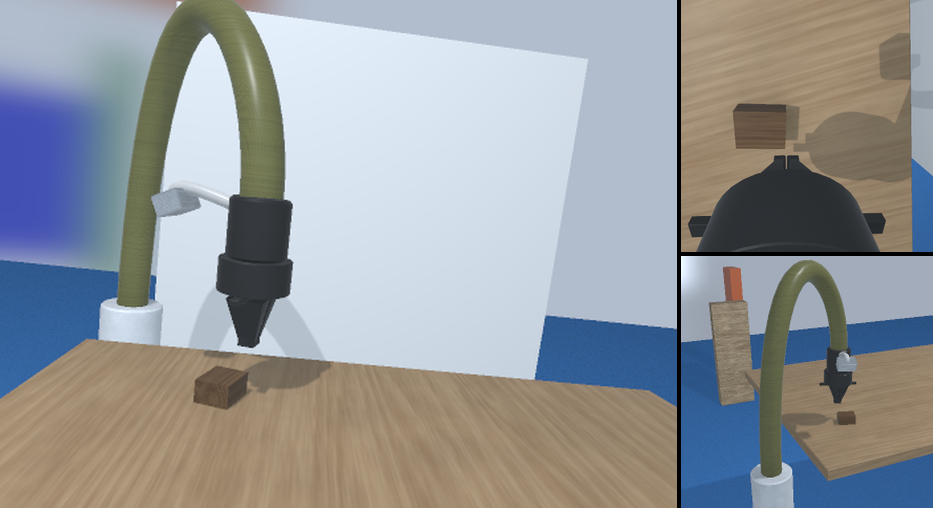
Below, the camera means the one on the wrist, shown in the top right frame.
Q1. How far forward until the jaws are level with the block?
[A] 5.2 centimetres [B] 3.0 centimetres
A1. B

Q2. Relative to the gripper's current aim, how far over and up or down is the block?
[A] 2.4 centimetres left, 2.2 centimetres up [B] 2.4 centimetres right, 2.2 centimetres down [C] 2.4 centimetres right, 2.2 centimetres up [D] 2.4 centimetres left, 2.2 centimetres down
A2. A

